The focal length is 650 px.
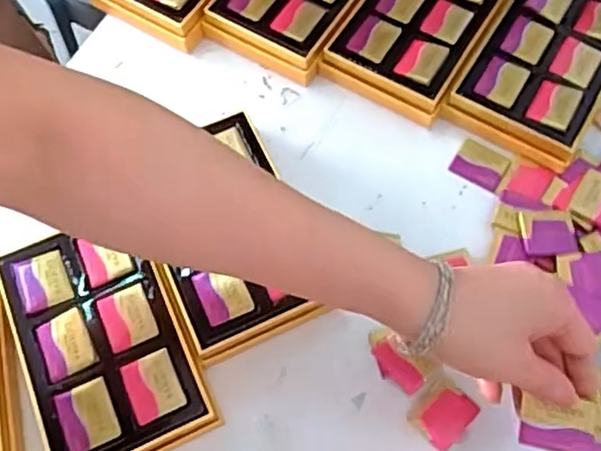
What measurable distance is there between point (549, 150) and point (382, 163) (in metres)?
0.127

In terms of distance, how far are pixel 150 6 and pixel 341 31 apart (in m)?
0.166

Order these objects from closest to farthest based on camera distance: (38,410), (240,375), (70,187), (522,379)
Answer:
(70,187) < (522,379) < (38,410) < (240,375)

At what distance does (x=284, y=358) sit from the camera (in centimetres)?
45.6

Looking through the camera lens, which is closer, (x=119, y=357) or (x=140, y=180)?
(x=140, y=180)

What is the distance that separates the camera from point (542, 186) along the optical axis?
0.497 m

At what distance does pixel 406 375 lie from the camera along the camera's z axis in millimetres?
438

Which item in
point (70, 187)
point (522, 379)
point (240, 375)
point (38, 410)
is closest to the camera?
point (70, 187)

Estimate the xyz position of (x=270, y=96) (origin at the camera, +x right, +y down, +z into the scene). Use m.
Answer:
(-0.025, -0.109, 0.543)

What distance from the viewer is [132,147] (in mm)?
293

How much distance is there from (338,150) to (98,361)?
23.7cm

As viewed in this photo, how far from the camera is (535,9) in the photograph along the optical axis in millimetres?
531

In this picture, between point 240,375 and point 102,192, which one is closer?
point 102,192

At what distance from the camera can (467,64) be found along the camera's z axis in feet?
1.675

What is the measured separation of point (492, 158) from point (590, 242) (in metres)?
0.098

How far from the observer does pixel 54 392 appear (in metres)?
0.413

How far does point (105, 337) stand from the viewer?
0.428m

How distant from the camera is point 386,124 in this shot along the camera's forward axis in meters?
0.522

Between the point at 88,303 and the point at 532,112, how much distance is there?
35.4cm

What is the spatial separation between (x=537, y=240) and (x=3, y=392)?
1.235 feet

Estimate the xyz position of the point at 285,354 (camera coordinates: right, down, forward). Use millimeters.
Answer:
(-10, 91, 457)

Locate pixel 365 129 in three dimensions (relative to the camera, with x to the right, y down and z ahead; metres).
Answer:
(0.053, -0.077, 0.520)
